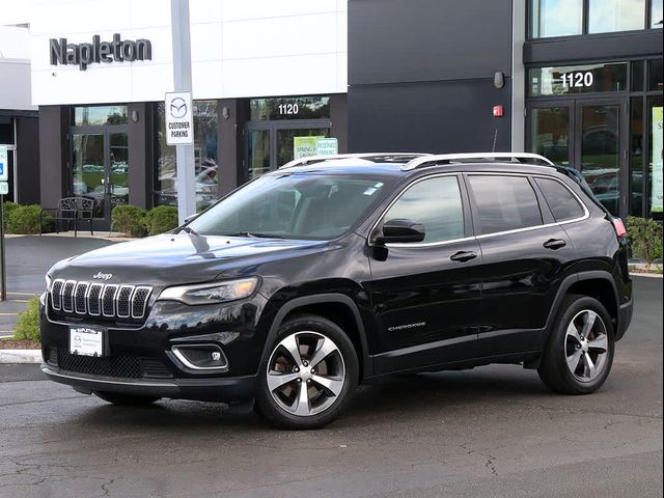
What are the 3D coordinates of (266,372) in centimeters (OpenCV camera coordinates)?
(-40, 76, 680)

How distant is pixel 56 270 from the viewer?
7305mm

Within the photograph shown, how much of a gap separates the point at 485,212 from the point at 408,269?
915 mm

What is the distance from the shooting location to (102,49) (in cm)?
2825

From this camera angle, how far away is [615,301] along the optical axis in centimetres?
848

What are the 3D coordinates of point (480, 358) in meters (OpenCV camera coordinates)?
(1.03, 0.76, 7.68)

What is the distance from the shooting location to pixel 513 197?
8180 millimetres

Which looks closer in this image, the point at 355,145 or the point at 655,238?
the point at 655,238

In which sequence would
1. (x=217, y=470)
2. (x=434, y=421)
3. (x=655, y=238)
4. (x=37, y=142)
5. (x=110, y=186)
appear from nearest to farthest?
(x=217, y=470), (x=434, y=421), (x=655, y=238), (x=110, y=186), (x=37, y=142)

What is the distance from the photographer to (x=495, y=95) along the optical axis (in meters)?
20.8

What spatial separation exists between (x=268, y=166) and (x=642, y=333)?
75.6 feet

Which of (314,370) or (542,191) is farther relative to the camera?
(542,191)

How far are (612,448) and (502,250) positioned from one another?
1.76m

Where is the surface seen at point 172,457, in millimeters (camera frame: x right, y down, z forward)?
(-929, 1213, 6465)

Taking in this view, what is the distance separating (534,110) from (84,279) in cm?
1500

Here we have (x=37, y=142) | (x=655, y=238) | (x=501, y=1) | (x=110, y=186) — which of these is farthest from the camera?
(x=37, y=142)

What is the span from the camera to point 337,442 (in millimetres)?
6777

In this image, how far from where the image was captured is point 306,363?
6.98m

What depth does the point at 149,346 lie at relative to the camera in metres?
6.64

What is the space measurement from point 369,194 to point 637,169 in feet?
41.9

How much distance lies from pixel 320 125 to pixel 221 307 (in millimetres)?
19200

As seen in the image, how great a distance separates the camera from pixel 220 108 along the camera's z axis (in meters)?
26.8

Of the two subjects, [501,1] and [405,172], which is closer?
[405,172]
